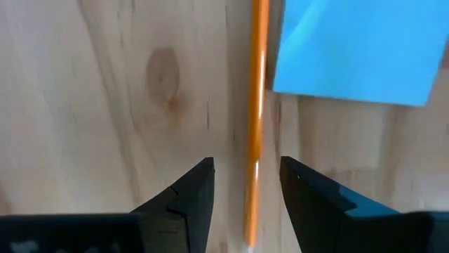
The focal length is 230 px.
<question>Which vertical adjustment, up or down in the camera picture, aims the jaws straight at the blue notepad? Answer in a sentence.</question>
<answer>Camera frame says up.</answer>
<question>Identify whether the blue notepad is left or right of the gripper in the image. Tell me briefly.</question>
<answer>Right, no doubt.</answer>
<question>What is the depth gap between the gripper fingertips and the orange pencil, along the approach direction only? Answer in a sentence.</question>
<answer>The orange pencil is 1.1 cm ahead.</answer>
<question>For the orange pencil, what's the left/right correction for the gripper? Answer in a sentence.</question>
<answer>That's 0.4 cm to the right.</answer>
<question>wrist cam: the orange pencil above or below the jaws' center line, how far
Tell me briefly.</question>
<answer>Approximately 3.7 cm up.</answer>
